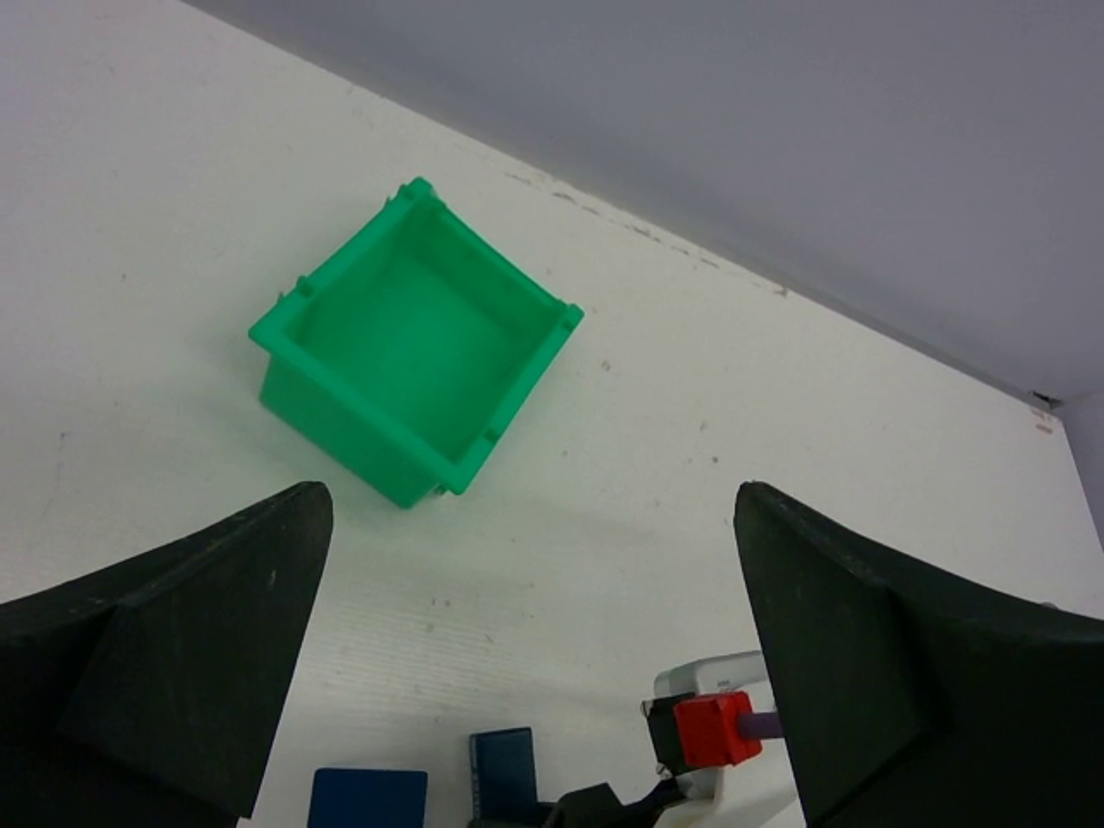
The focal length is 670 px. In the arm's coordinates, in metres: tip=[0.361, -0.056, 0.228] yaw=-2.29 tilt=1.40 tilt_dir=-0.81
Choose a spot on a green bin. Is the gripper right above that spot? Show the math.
Green bin: pixel (347, 433)
Spot straight below the gripper: (330, 688)
Error right in the picture ≈ -0.019 m (measured in the arm's xy plane; from this camera angle, the point appears right of the landing spot)
Error up in the picture ≈ 0.115 m
Picture right, in the arm's axes = (cos(yaw), sin(yaw)) = (cos(-2.29), sin(-2.29)) = (-0.659, -0.752)
Picture up, in the arm's axes = (-sin(yaw), cos(yaw)) = (0.752, -0.659)
Move = error right × picture right + error up × picture up = -0.019 × (-0.659, -0.752) + 0.115 × (0.752, -0.659) = (0.099, -0.061) m
Goal = tip + move = (0.361, -0.056) + (0.099, -0.061) = (0.460, -0.117) m
Distance to move = √(0.099² + (-0.061)²) = 0.116 m
Lined up (within 0.02 m)? 0.116 ≥ 0.02, so no
